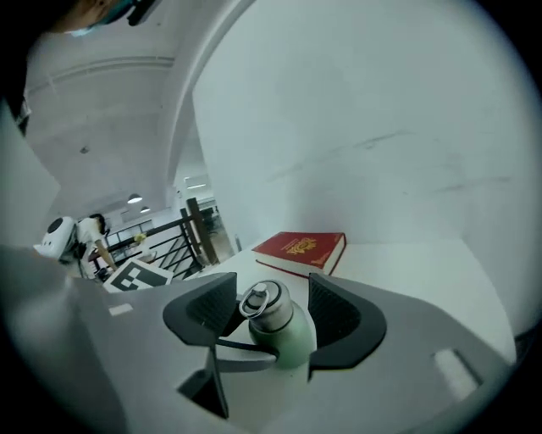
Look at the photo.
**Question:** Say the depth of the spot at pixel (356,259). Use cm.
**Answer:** Around 30.0cm.

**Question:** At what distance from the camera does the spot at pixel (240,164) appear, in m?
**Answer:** The camera is 0.633m from the spot at pixel (240,164).

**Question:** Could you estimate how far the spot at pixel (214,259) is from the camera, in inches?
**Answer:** Around 76.7in.

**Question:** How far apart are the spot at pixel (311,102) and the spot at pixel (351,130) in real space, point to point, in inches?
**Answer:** They're about 6.3in apart.

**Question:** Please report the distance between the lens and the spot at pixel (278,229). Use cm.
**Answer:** Looks like 59.1cm.

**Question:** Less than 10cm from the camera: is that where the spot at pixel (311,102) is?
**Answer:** No

